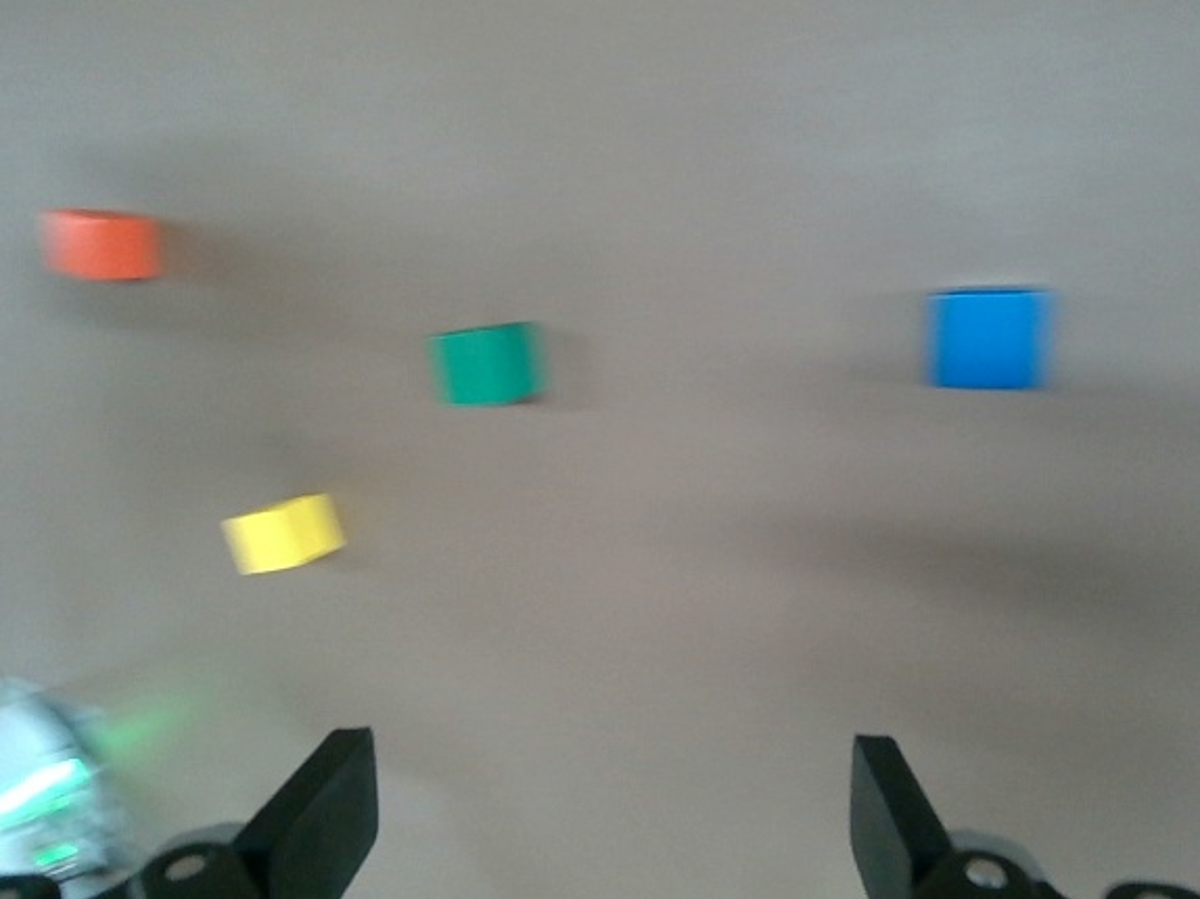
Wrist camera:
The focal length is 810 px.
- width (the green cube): 72 mm
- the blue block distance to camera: 410 mm
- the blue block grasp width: 56 mm
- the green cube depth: 528 mm
